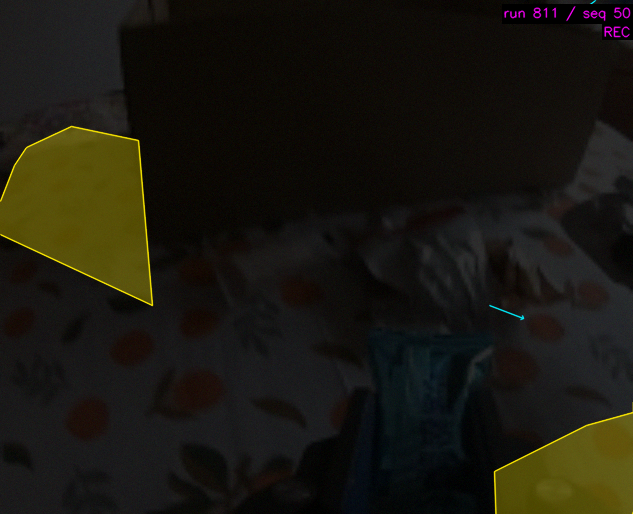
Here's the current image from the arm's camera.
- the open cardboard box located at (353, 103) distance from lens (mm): 219
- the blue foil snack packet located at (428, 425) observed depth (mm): 102
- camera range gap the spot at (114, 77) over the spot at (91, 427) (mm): 1572
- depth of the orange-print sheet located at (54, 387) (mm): 171
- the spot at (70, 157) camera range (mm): 330
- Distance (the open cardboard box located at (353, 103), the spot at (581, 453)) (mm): 191
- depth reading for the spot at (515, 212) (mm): 275
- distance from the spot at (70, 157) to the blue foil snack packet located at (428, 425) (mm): 345
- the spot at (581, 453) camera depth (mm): 145
